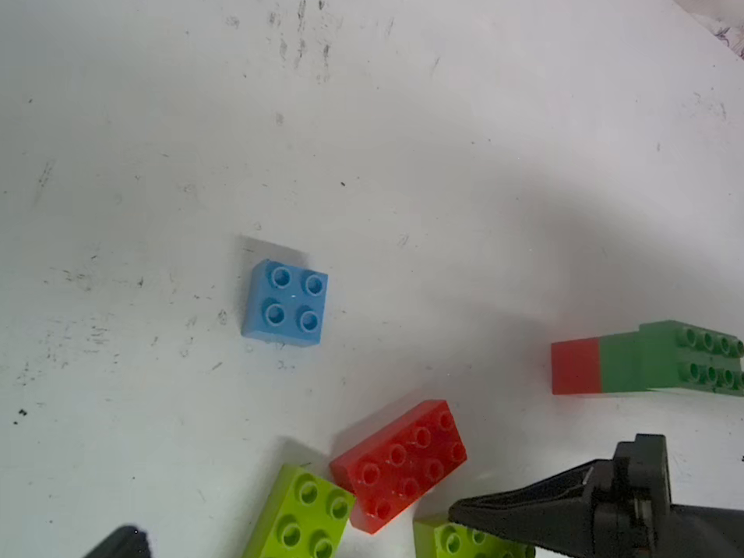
| gripper opening for the small blue square brick | 3.5 centimetres. |
| depth at the small blue square brick | 23.3 centimetres. |
